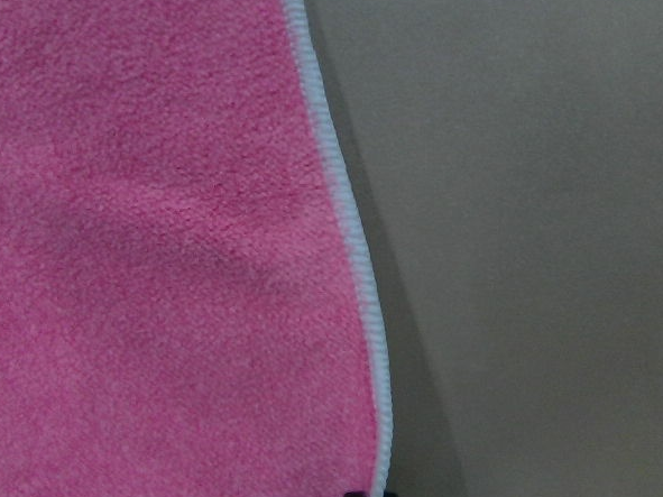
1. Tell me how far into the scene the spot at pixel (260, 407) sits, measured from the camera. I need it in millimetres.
about 161 millimetres
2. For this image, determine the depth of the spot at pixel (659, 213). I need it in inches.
about 5.6 inches
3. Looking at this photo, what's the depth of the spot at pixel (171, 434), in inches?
about 6.6 inches
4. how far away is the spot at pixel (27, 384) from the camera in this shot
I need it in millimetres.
about 175 millimetres
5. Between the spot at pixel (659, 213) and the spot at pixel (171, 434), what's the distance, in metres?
about 0.160 metres
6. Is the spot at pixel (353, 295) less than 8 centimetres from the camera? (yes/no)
no
